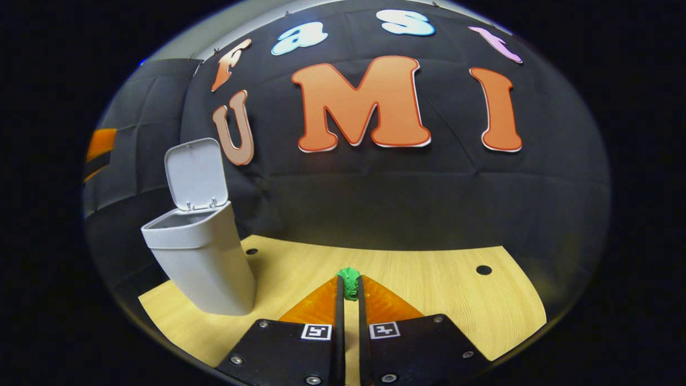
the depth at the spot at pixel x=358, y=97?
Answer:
40.5 cm
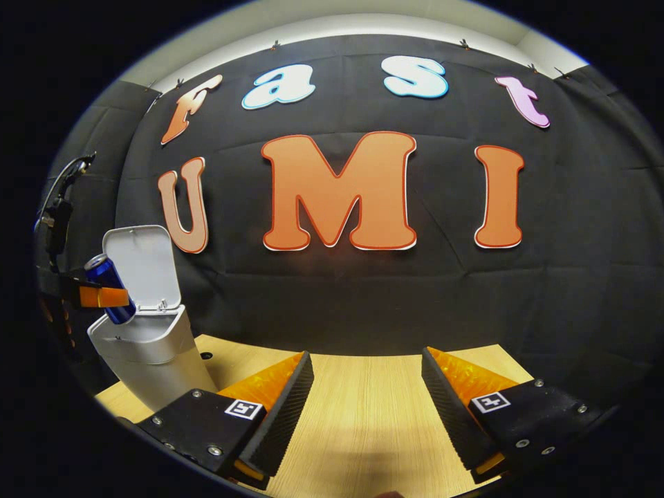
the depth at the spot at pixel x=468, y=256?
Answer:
46.4 cm
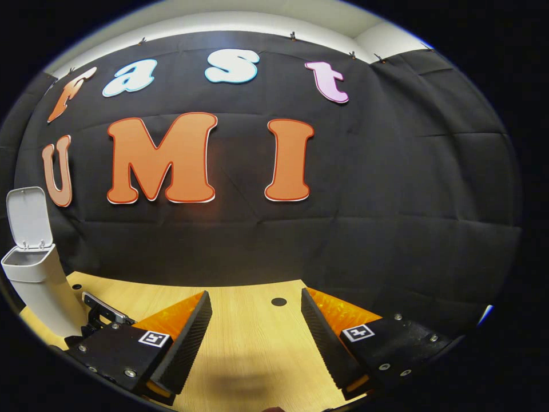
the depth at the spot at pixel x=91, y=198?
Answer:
38.3 cm
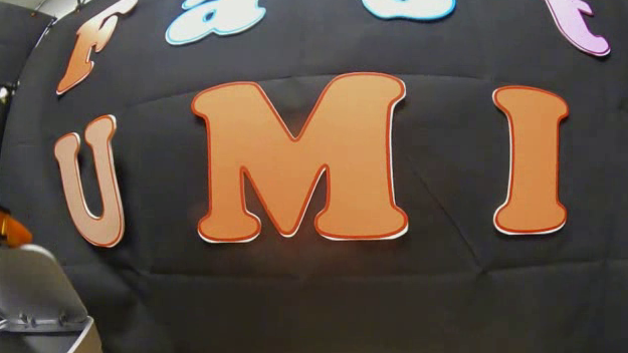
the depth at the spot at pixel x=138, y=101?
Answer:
59.5 cm
